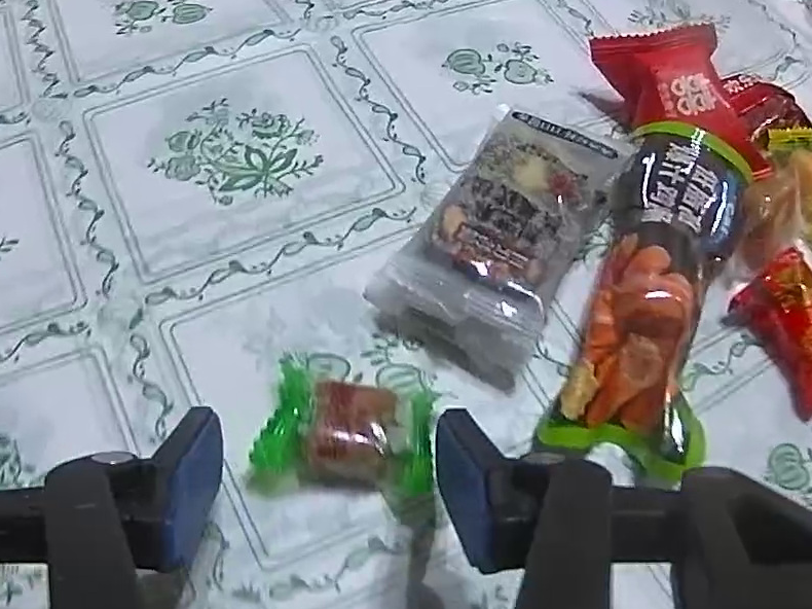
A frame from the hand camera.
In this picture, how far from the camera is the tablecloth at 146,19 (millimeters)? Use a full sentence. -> The tablecloth at 146,19 sits 289 mm from the camera.
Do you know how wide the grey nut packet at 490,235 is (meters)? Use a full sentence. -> To grasp the grey nut packet at 490,235, the gripper must open about 0.039 m.
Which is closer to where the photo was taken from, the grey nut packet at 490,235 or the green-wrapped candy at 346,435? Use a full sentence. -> Checking the grey nut packet at 490,235 against the green-wrapped candy at 346,435, the one with less depth is the green-wrapped candy.
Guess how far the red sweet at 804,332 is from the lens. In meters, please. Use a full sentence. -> The red sweet at 804,332 sits 0.190 m from the camera.
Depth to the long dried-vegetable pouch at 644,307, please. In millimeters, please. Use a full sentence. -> From the lens, the long dried-vegetable pouch at 644,307 is about 181 mm away.
